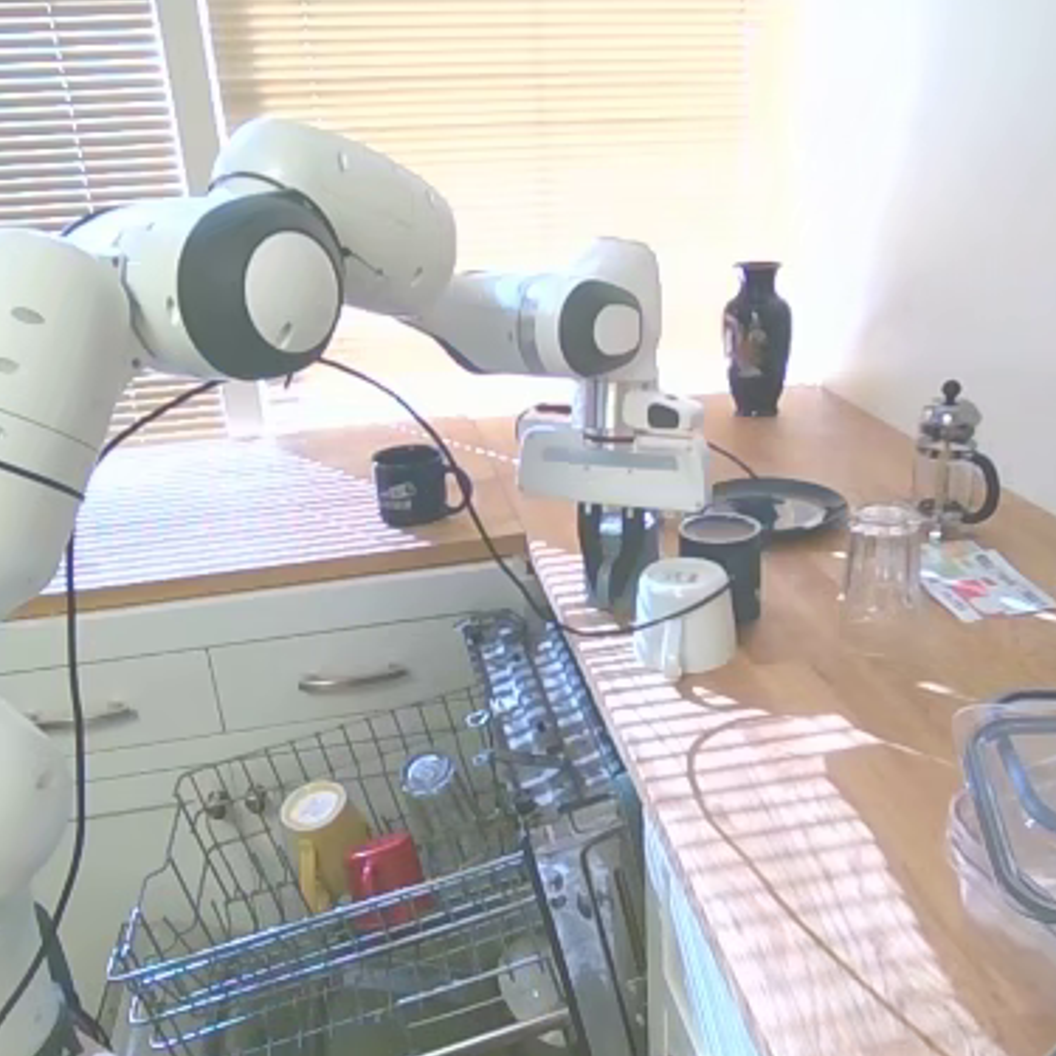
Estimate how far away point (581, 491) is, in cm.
111.0
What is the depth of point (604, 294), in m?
0.965
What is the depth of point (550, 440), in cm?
110.9
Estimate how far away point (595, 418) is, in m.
1.058
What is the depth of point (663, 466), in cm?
107.4
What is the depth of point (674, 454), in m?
1.065
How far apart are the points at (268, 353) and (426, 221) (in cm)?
20.1
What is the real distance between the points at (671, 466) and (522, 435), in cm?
16.0
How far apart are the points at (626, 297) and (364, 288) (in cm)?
29.8
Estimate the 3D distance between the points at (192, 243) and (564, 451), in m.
0.543
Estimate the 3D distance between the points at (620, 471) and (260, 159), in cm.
49.5
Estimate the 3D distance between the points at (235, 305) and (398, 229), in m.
0.182
